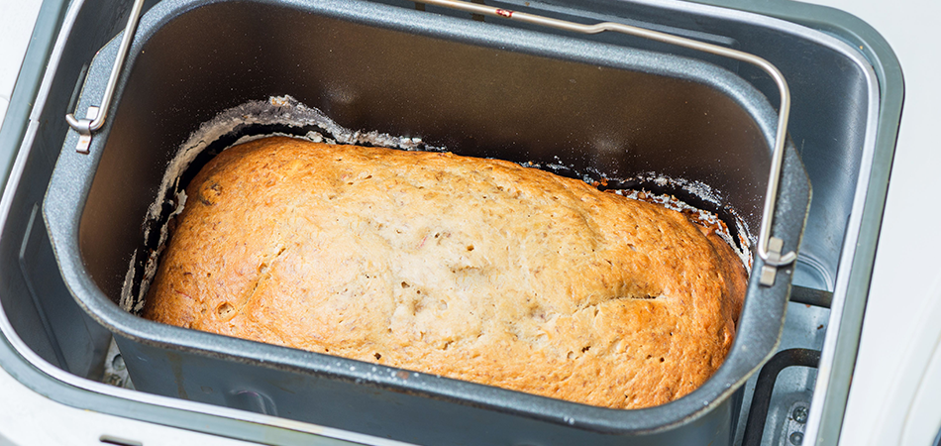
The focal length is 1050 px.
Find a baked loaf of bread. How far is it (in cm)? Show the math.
Location: (451, 272)
Edge pixels: (173, 232), (738, 311)
Span in pixels = √((738 − 173)² + (311 − 232)²) = 570 px
Real span ≈ 18.5 cm
Depth = focal length × real span / span in pixels = 1050 × 18.5 / 570 = 34.1 cm
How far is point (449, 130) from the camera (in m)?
0.363
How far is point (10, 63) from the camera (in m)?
0.319
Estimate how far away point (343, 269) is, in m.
0.338
